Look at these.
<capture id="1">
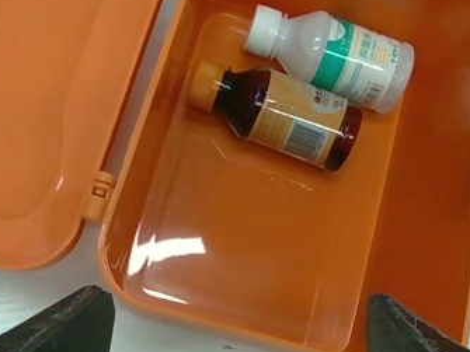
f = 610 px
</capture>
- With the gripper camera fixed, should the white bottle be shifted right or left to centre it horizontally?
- left
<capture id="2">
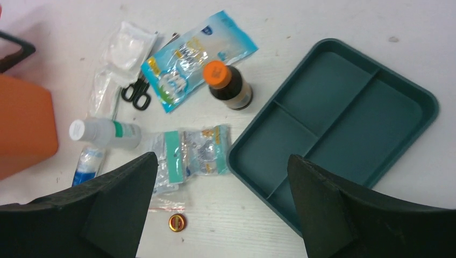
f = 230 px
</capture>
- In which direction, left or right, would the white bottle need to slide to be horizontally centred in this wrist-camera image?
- right
